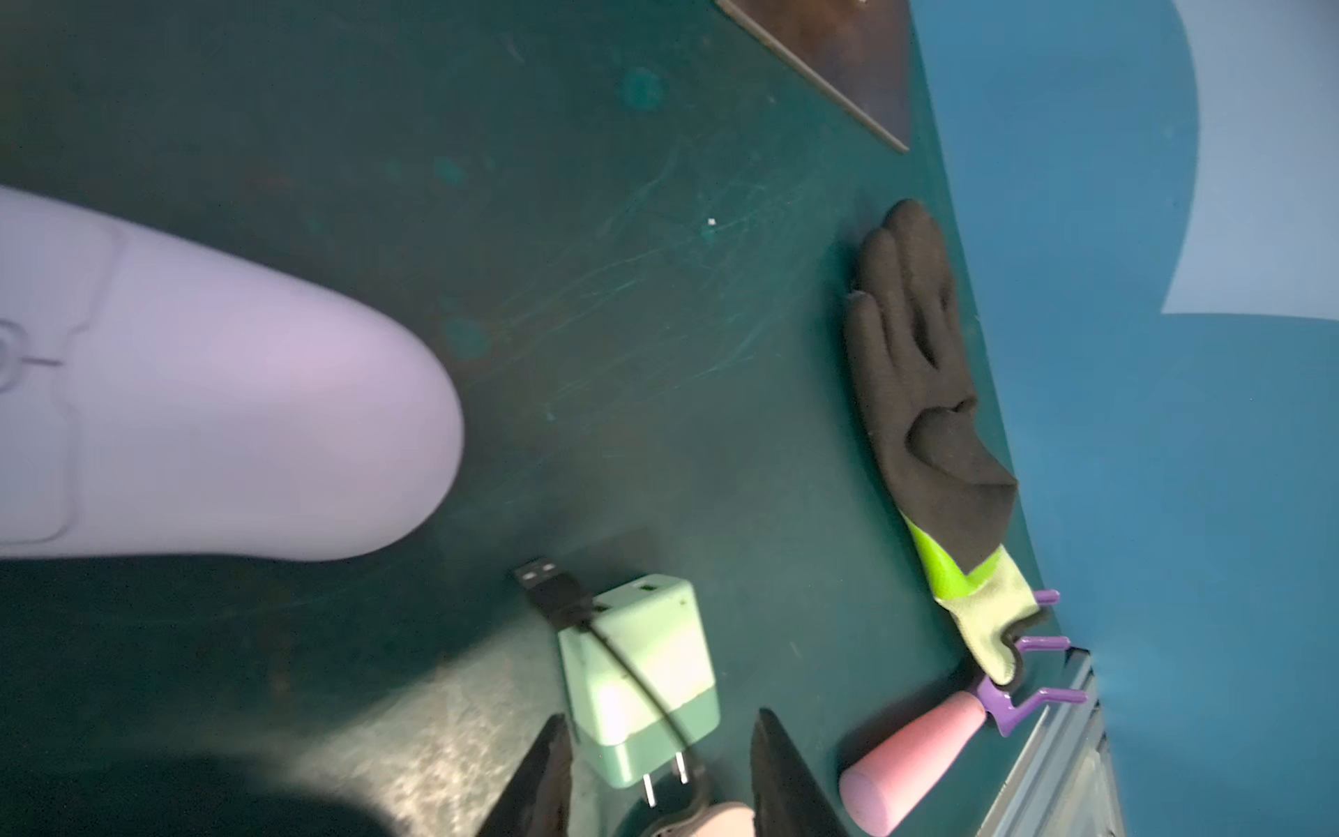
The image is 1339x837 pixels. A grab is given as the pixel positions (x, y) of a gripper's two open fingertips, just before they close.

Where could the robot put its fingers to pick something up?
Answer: [[551, 797], [679, 540]]

